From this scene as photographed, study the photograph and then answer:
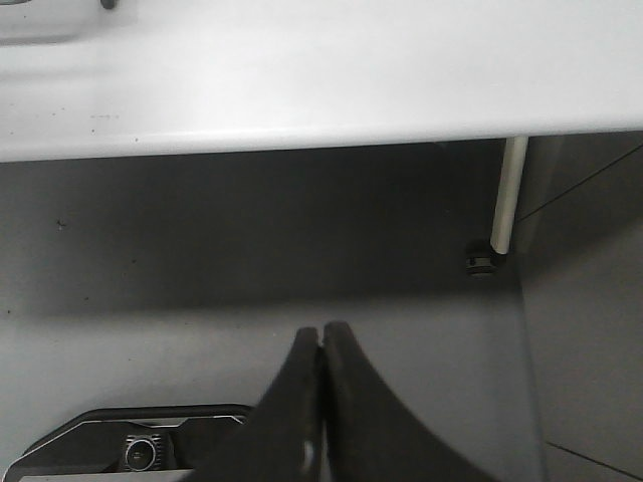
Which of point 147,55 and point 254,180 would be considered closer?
point 147,55

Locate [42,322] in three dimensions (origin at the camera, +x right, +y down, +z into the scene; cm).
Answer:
(-58.8, 20.0, 106.6)

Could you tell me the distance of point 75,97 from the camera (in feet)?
1.220

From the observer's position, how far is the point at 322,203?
43.93 inches

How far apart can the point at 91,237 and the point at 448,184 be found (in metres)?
0.807

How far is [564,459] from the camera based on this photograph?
838 millimetres

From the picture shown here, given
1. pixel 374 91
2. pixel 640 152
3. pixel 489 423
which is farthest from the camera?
pixel 489 423

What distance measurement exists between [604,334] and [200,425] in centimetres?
70.7

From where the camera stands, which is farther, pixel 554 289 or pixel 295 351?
pixel 554 289

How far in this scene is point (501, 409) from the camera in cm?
101.4

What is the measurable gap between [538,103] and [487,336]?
0.765m

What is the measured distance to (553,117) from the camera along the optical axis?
0.375 metres

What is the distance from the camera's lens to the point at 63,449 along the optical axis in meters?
0.888

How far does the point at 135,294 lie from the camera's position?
1.078 meters

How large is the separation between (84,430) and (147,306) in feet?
0.850

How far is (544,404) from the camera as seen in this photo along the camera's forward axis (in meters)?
0.908

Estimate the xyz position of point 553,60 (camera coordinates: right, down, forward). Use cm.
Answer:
(18.1, -13.0, 38.6)

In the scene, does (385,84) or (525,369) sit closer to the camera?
(385,84)

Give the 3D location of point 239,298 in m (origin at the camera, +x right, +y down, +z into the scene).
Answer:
(-0.171, 0.151, 1.077)

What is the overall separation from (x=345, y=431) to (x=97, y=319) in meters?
1.112

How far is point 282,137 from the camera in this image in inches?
14.55

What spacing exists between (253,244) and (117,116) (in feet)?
2.424

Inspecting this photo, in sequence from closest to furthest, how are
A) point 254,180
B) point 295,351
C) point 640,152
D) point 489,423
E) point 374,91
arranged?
point 295,351, point 374,91, point 640,152, point 489,423, point 254,180
